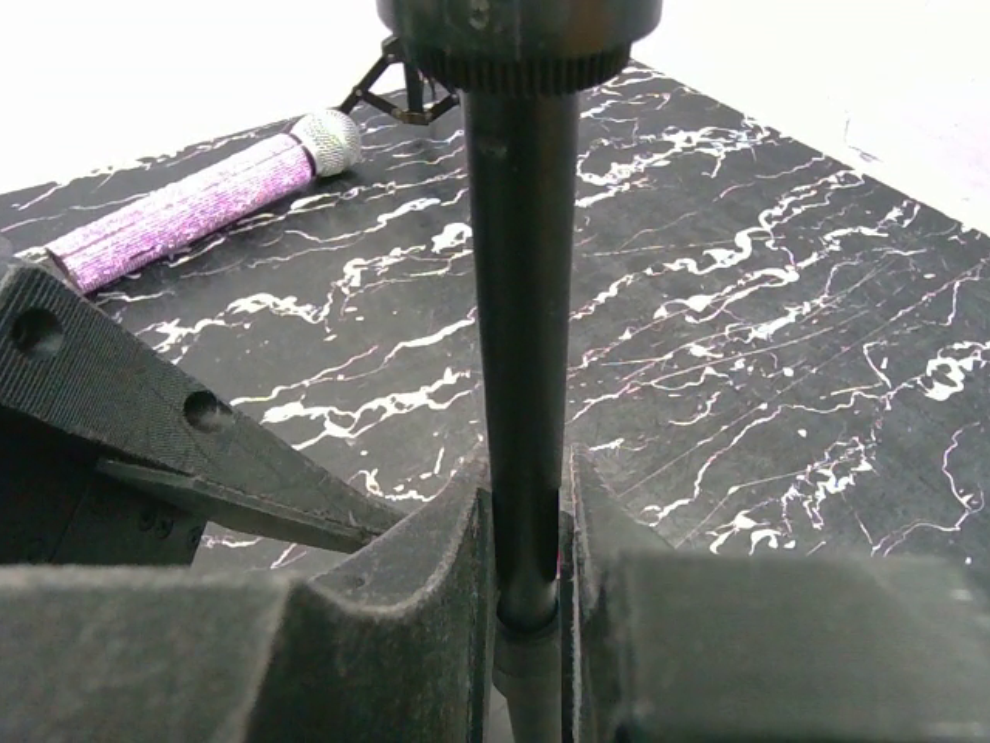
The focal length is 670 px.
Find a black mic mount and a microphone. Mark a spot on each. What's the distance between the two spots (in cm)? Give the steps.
Black mic mount: at (514, 592), depth ~ 12.3 cm
Microphone: at (186, 209), depth ~ 46.5 cm
Difference in the image plane ~ 30.1 cm
Depth difference = 46.5 - 12.3 = 34.2 cm
Straight-line distance = sqrt(difference in the image plane**2 + depth difference**2) = sqrt(30.1**2 + 34.2**2) = 45.6 cm
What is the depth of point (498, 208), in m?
0.075
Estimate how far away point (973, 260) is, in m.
0.504
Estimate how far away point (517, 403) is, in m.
0.096
